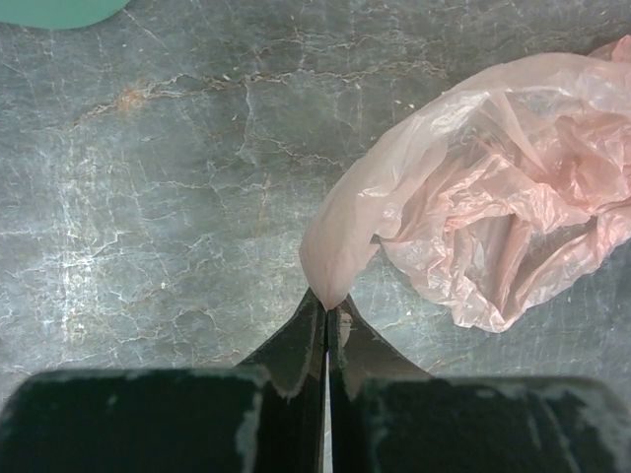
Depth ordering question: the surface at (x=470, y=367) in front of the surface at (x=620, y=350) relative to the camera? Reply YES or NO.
YES
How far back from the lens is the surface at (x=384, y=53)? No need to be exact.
The surface at (x=384, y=53) sits about 10 inches away.
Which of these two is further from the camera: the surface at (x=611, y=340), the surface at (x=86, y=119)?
I'd go with the surface at (x=611, y=340).
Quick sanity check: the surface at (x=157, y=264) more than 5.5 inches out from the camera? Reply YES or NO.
YES
